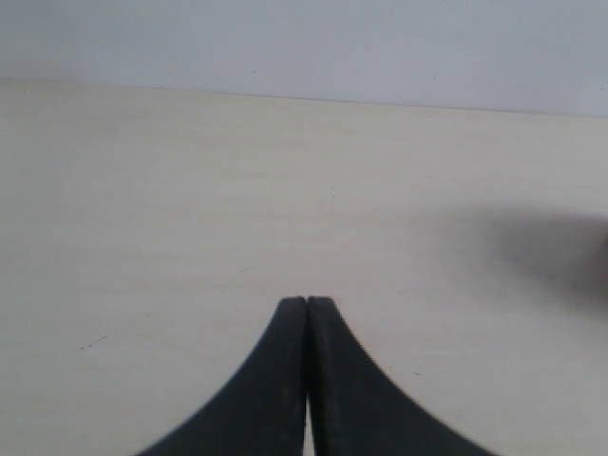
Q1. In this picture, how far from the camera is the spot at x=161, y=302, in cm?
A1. 34.2 cm

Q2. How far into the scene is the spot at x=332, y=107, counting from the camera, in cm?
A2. 65.3 cm

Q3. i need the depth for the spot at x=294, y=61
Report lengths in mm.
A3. 641 mm

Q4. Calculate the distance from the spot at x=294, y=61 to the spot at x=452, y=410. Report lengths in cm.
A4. 48.9 cm

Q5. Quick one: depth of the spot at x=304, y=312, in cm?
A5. 10.5 cm

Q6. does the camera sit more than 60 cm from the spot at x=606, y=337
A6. no

